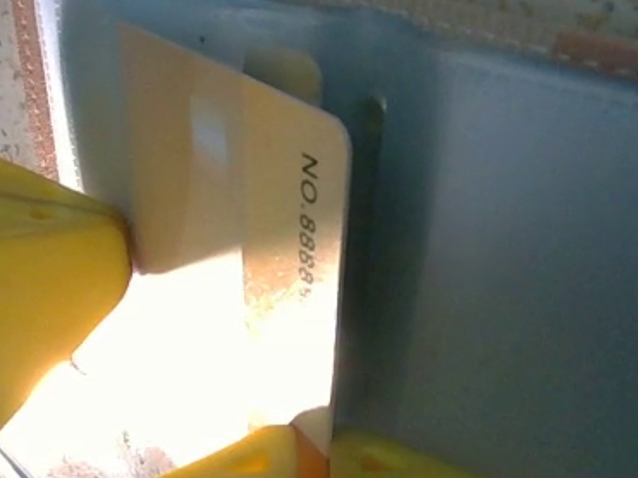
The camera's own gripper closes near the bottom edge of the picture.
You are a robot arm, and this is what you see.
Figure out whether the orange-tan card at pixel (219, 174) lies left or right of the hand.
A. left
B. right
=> A
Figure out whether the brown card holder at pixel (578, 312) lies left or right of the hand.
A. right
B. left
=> A
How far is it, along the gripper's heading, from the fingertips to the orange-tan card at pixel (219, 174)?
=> 0.9in
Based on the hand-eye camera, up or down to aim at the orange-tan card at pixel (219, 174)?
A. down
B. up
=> B
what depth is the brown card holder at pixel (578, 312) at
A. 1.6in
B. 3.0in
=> B
